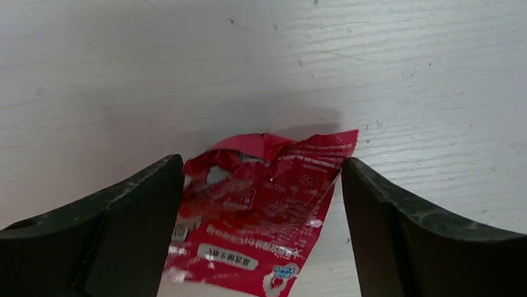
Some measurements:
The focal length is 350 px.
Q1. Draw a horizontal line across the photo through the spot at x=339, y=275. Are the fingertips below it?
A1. No.

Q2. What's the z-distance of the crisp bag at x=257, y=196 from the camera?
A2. Its depth is about 5.3 in.

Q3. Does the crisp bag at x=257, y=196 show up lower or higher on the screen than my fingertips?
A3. The crisp bag at x=257, y=196 is lower in the picture.

